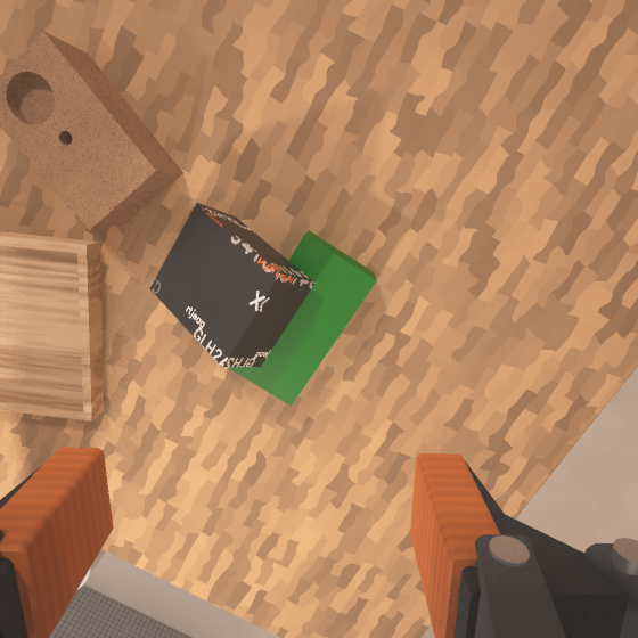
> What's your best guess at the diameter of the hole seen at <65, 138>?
~0.4 inches
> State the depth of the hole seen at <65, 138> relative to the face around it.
~0.4 inches
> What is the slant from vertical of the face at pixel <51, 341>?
~90°
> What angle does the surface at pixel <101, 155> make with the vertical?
~90°
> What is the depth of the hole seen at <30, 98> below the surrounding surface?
~0.4 inches
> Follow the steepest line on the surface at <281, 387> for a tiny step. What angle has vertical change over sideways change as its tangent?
~0°
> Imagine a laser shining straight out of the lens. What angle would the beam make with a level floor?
~75°
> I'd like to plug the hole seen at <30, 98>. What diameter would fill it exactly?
~1.3 inches
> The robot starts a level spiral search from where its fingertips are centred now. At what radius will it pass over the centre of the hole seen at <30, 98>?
~8.8 inches
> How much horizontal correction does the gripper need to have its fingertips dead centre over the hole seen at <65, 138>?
~7.7 inches
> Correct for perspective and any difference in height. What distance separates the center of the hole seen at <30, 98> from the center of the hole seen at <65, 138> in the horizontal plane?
~1.3 inches
